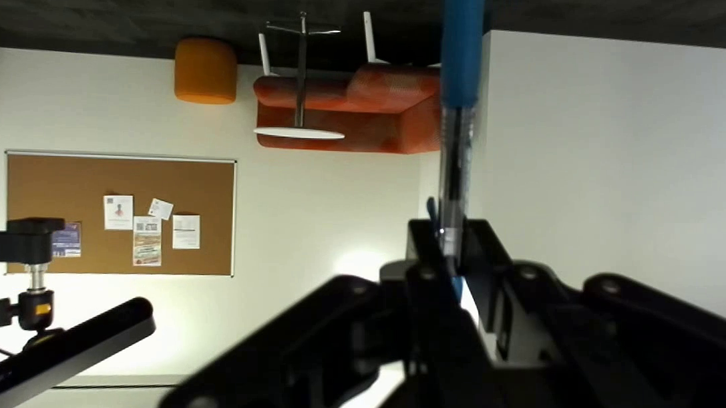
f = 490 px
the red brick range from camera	No red brick in this image
